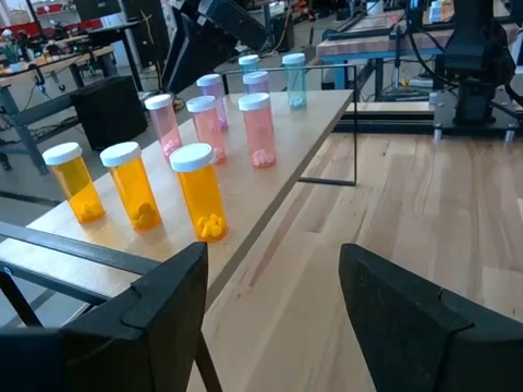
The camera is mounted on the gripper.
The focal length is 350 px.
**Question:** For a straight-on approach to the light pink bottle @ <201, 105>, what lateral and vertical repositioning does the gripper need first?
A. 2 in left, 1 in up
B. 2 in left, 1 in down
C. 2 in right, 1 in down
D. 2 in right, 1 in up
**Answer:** A

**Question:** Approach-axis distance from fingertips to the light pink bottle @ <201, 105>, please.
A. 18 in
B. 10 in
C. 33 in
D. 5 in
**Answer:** B

